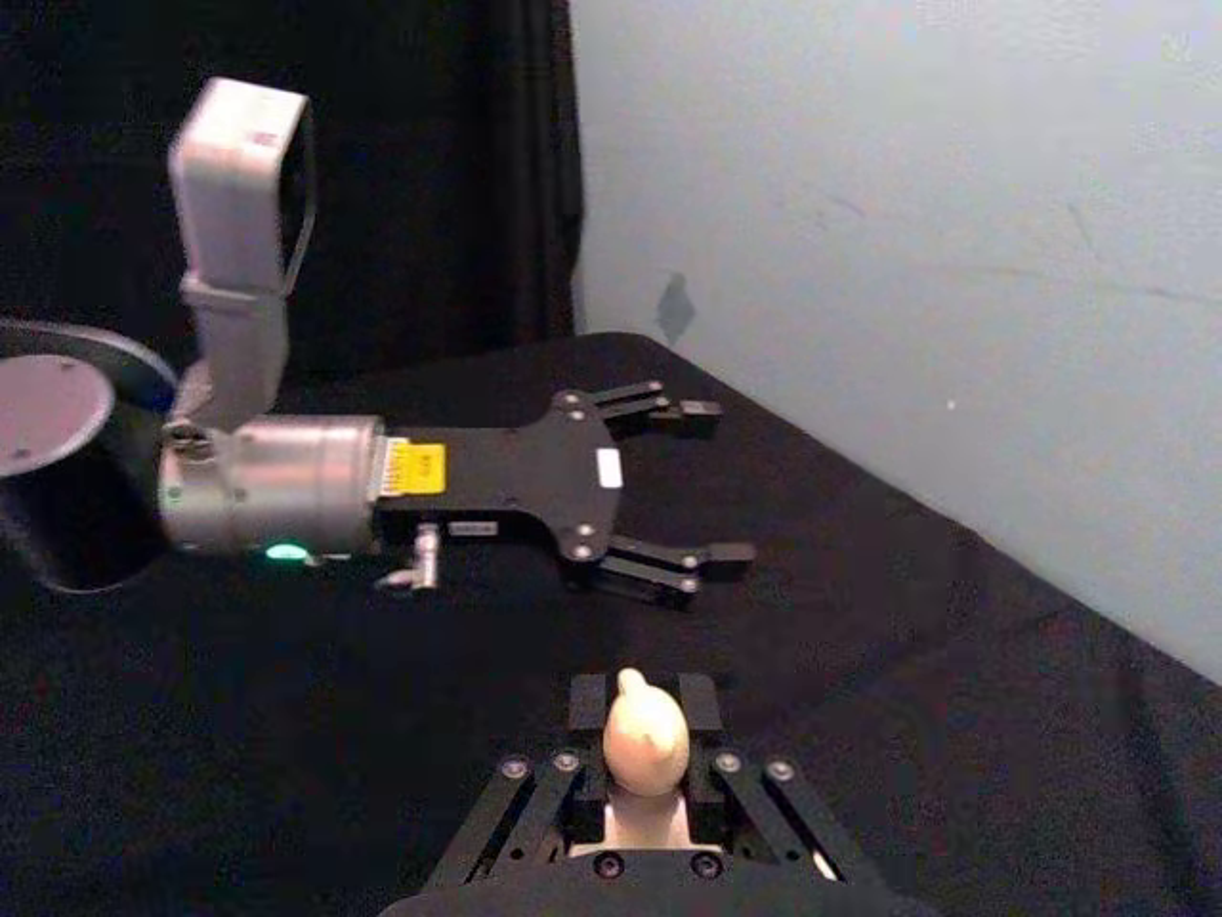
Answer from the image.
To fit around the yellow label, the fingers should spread 0.9 in.
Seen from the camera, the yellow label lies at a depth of 11.8 in.
